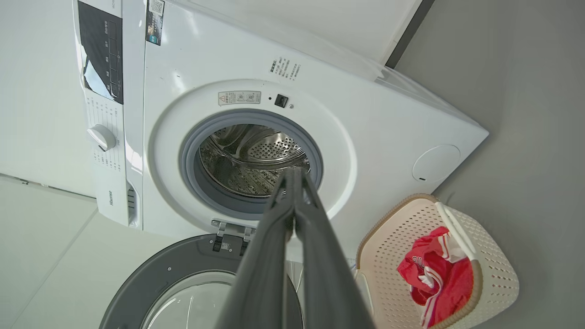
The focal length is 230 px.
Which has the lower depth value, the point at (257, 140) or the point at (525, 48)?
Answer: the point at (525, 48)
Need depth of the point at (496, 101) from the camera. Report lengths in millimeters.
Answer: 514 millimeters
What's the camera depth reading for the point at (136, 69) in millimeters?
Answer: 384 millimeters
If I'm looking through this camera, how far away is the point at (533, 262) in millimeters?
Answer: 377 millimeters
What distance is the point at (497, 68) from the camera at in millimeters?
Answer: 528 millimeters
